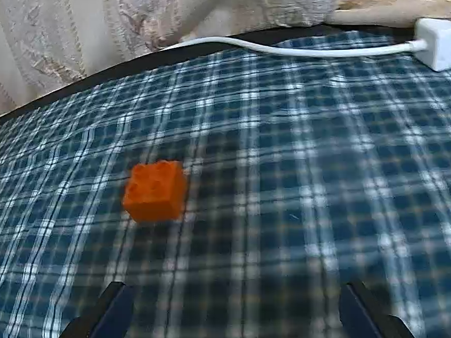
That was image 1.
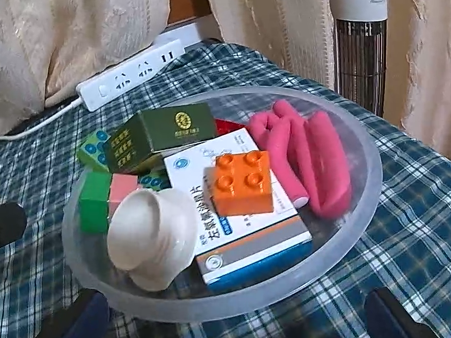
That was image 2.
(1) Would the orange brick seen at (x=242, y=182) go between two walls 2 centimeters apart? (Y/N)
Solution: N
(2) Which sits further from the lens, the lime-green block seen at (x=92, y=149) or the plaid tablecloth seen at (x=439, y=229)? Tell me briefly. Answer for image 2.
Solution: Looks like the lime-green block.
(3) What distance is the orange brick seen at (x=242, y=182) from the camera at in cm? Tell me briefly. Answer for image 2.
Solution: About 17.3 centimeters.
